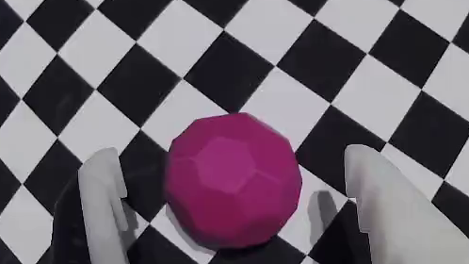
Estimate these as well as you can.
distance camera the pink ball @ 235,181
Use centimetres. 10.9
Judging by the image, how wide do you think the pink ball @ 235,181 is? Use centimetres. 3.2
